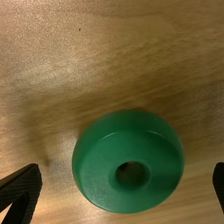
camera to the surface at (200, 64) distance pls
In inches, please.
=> About 3.5 inches from the camera.
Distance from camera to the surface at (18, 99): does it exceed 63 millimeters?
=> yes
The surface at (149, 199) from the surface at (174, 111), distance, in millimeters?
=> Estimated: 48 millimeters.
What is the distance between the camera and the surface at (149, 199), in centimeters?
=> About 9.4 centimeters from the camera.
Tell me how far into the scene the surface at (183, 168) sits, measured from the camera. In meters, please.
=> Estimated at 0.089 meters.
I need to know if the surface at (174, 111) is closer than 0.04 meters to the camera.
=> no
